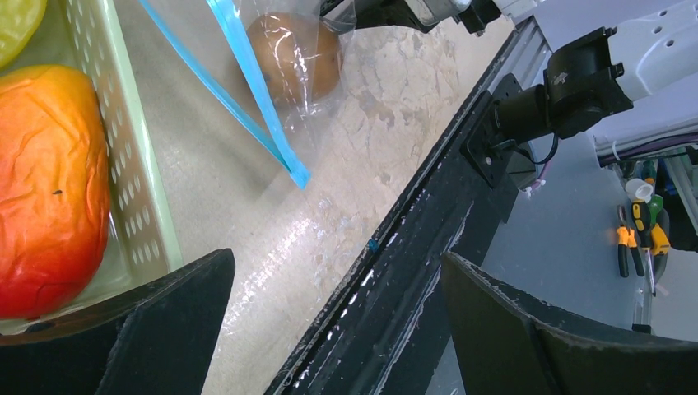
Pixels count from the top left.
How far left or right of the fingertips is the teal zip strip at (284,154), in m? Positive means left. 0.039
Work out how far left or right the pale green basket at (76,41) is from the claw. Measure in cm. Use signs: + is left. 14.2
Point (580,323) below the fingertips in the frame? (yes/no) yes
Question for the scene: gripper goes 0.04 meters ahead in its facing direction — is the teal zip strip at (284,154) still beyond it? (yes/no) yes
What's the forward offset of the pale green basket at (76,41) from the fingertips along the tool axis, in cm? 10.9
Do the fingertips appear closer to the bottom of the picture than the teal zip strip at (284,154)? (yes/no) yes
